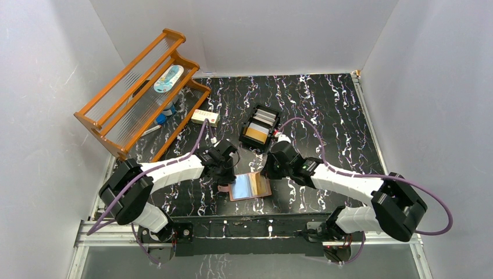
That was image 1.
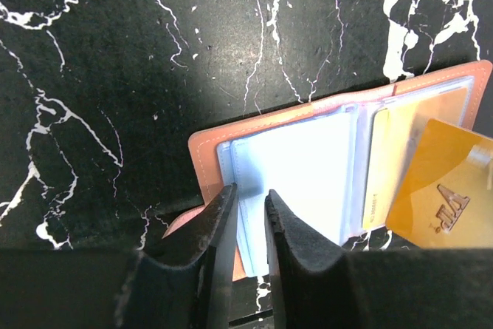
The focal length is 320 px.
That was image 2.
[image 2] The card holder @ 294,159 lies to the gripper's right.
